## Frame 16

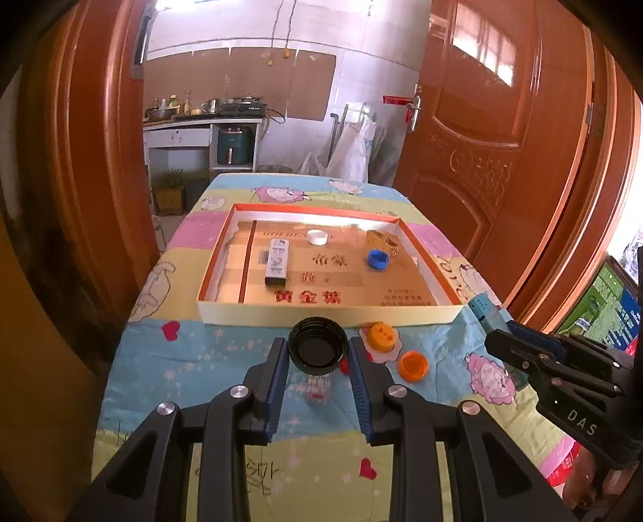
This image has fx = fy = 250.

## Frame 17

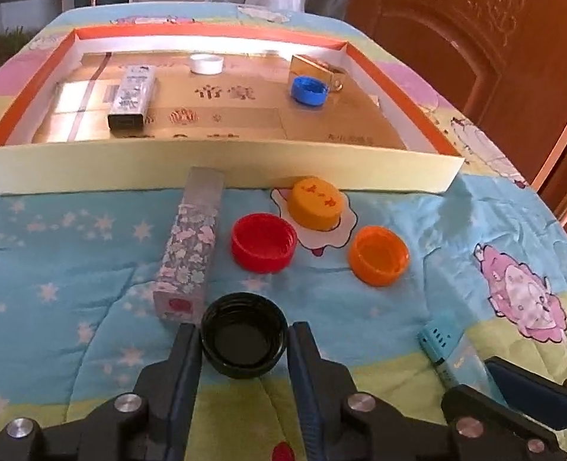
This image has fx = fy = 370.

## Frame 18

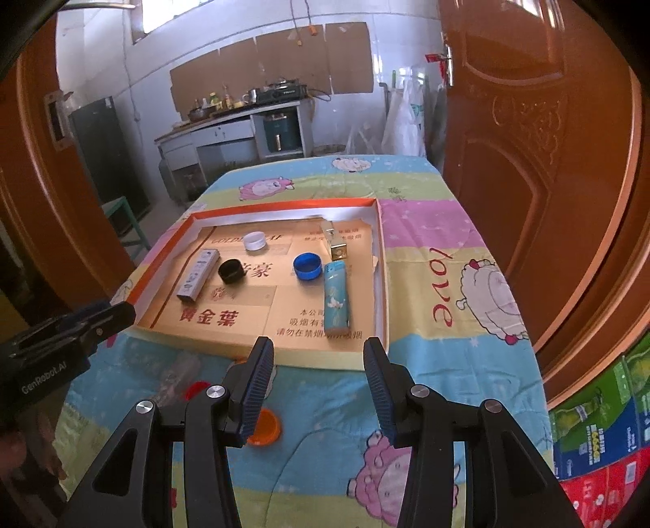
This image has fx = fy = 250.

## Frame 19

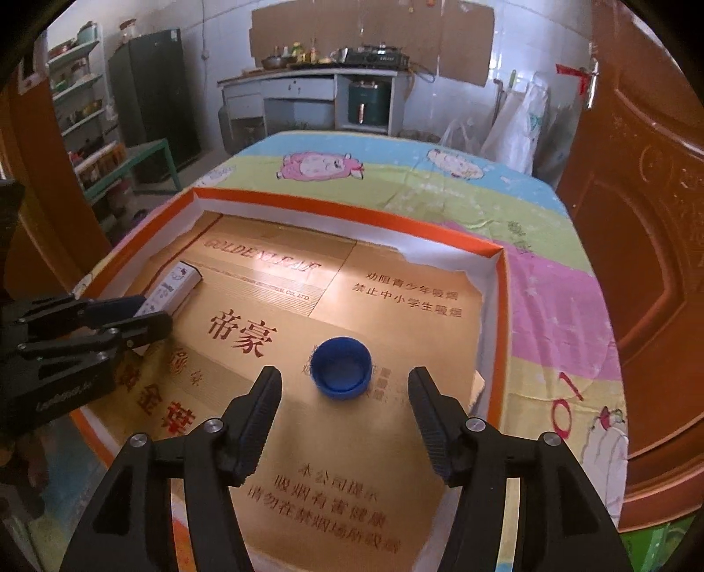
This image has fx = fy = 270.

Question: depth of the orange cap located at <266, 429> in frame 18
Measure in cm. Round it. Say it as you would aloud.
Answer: sixteen centimetres

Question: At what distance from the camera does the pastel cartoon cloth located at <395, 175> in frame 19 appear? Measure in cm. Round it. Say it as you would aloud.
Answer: thirty-one centimetres

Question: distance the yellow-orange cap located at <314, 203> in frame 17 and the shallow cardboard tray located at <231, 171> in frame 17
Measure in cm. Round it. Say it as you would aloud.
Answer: five centimetres

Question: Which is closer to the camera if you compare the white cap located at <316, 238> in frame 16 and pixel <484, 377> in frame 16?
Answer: pixel <484, 377> in frame 16

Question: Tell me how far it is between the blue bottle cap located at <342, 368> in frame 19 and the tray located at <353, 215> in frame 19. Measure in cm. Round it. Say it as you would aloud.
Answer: twelve centimetres

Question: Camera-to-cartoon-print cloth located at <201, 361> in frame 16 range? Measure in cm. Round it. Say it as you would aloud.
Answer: twenty centimetres

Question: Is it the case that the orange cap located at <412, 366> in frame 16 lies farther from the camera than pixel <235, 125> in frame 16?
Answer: no

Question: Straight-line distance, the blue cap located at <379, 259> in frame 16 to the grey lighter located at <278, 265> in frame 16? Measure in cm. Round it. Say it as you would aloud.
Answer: fifteen centimetres

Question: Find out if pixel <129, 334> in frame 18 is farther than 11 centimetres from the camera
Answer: yes

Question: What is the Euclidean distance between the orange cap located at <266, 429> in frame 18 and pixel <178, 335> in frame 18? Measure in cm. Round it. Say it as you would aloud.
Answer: eleven centimetres

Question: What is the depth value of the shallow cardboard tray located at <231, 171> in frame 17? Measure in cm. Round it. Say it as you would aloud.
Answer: nineteen centimetres

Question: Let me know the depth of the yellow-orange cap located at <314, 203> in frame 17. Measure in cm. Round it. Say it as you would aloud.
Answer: nineteen centimetres

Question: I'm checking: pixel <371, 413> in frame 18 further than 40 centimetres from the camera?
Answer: no

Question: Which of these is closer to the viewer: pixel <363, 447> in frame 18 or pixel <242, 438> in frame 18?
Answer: pixel <242, 438> in frame 18

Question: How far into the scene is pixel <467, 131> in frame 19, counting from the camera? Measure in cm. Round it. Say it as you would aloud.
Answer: ninety-three centimetres

